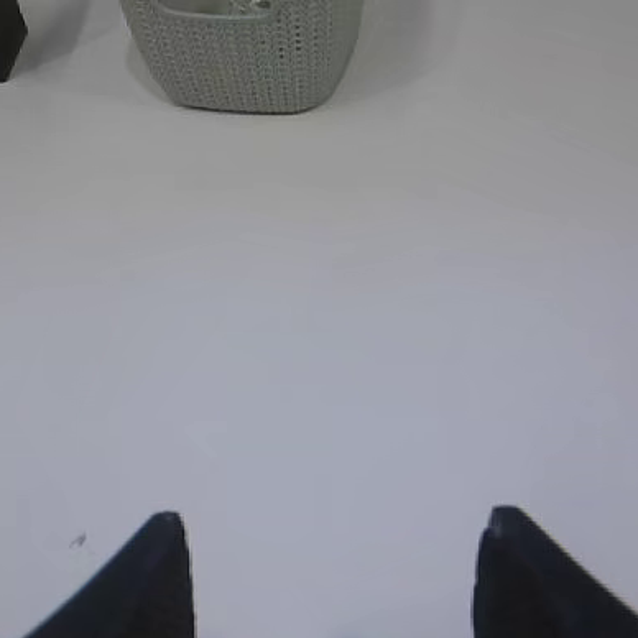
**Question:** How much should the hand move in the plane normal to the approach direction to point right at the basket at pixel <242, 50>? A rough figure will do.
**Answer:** left: 0.04 meters; up: 0.04 meters

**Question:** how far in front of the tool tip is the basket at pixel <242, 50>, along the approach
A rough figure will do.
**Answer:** approx. 0.44 meters

